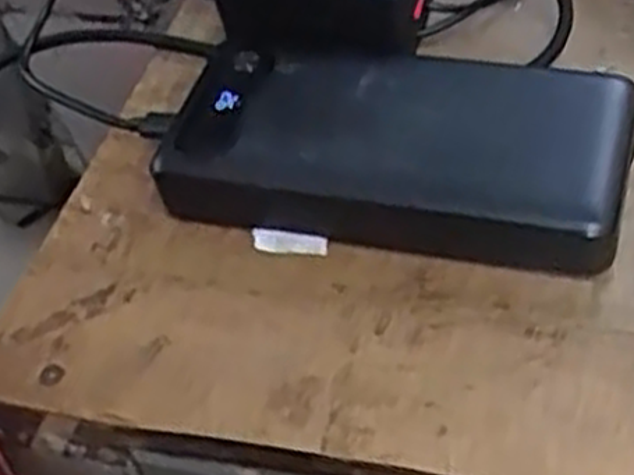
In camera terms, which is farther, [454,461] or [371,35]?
[371,35]

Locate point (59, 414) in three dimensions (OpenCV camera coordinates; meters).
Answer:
(-0.078, 0.053, 0.339)

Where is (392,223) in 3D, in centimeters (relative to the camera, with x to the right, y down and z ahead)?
(2.4, -0.5, 34.8)

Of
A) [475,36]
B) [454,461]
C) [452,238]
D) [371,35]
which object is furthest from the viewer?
[475,36]

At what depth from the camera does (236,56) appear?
1.293 feet

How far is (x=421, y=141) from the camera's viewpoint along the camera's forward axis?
1.161ft

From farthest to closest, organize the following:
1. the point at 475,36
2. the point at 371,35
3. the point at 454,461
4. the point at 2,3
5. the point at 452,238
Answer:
the point at 2,3 → the point at 475,36 → the point at 371,35 → the point at 452,238 → the point at 454,461

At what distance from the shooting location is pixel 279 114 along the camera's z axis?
372 mm

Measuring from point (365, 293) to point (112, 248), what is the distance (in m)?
0.093

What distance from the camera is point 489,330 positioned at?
13.05 inches

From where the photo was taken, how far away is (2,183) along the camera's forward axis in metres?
1.459

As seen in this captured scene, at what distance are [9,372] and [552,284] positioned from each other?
0.567 feet

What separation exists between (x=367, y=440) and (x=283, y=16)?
0.164 m

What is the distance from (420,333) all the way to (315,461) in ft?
0.164

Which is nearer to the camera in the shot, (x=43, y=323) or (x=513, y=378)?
(x=513, y=378)

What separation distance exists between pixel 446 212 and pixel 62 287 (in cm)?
13.3

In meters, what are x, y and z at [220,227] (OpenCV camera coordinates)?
(-0.033, -0.004, 0.374)

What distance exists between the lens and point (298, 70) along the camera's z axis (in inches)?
15.06

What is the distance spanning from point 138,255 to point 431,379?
0.114 metres

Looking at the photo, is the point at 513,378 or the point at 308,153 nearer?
the point at 513,378

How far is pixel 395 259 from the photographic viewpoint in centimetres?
35.5

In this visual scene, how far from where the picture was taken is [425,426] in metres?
0.313

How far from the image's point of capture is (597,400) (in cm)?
31.0
